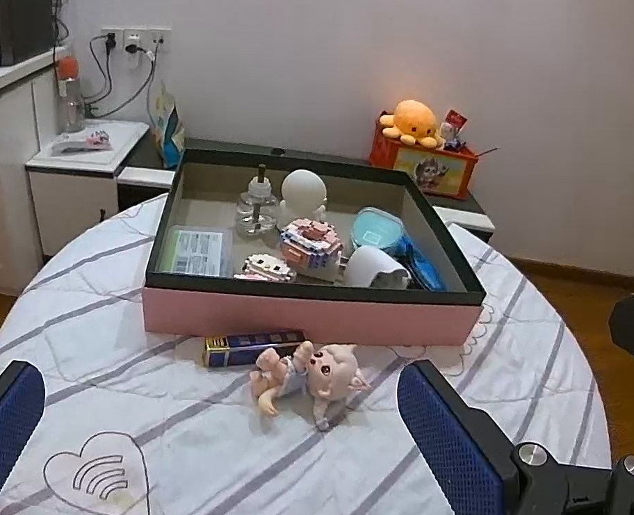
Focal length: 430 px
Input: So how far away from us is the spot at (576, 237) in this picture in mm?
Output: 1839
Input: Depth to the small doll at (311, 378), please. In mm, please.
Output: 290
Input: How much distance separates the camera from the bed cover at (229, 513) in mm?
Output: 214
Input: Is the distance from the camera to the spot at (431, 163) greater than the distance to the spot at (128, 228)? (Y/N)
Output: Y.
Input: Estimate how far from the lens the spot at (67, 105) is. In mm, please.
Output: 1177
